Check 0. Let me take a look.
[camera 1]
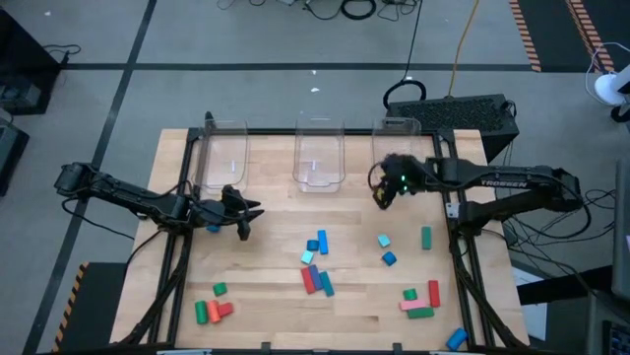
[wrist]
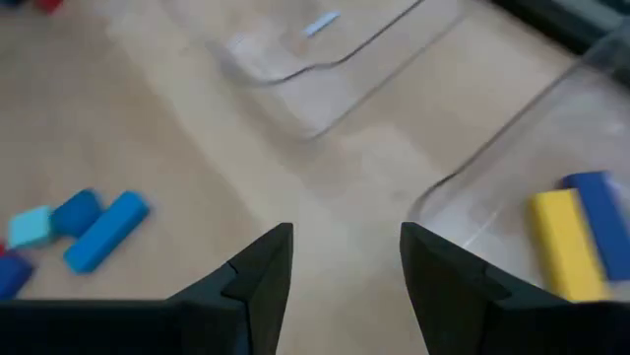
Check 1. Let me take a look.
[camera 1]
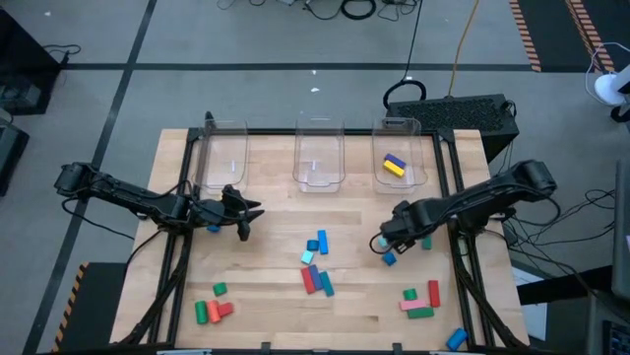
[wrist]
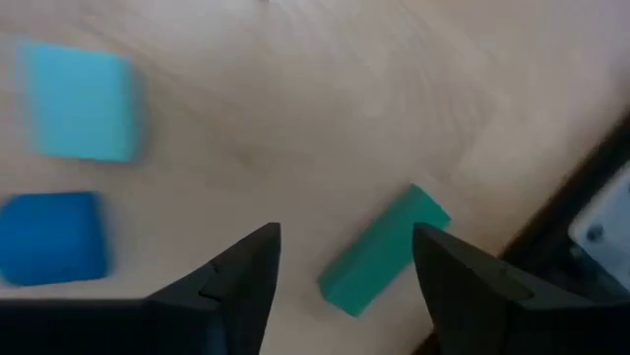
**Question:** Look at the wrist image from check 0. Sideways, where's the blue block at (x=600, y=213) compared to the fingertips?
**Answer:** 184mm to the right

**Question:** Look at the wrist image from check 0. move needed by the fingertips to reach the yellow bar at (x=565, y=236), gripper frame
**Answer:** 160mm to the right, then 58mm down, then 95mm forward

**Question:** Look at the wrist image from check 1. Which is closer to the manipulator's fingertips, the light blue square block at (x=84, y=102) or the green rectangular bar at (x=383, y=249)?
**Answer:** the green rectangular bar

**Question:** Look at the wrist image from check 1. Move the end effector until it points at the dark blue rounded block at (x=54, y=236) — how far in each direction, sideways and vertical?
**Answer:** 112mm to the left, then 8mm down

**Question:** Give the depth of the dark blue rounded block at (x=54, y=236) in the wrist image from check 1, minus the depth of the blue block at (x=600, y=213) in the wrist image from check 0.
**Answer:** -97mm

